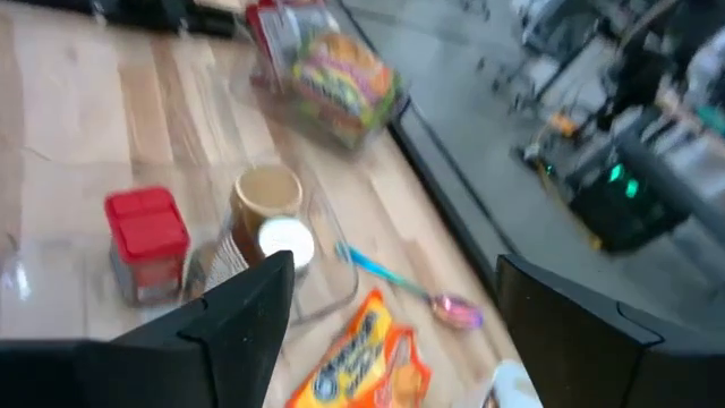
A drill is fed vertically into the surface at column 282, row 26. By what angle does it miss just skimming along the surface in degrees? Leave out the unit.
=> 37
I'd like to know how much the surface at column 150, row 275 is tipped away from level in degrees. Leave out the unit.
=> 88
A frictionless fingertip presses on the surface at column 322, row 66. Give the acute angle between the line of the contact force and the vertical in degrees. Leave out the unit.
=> 35
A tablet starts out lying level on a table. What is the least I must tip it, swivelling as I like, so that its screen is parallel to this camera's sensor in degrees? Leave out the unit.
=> 47
